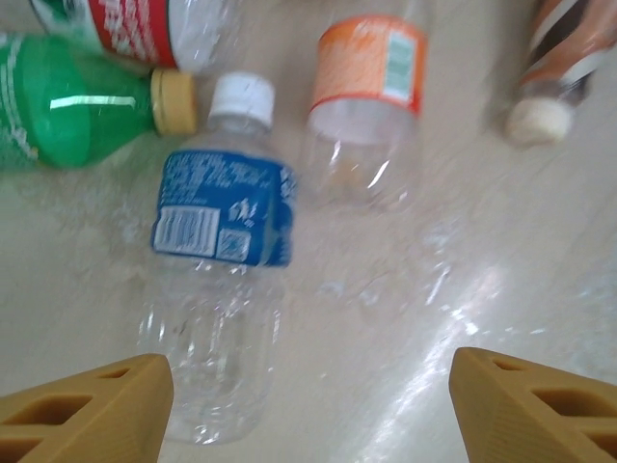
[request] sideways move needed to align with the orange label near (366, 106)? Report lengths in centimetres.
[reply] Estimate: 2.8 centimetres to the right.
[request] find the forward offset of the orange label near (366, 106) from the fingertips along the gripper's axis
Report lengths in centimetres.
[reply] Approx. 11.5 centimetres.
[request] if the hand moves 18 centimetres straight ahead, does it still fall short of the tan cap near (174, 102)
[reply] No
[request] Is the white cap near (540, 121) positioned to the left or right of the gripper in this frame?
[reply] My answer: right.
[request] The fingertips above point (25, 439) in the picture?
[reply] Yes.
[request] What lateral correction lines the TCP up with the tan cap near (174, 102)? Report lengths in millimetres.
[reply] 63 millimetres to the left.
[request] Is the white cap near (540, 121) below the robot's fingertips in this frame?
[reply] No.
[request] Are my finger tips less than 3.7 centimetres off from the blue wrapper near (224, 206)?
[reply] No
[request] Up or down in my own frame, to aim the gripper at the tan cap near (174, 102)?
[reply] It's up.
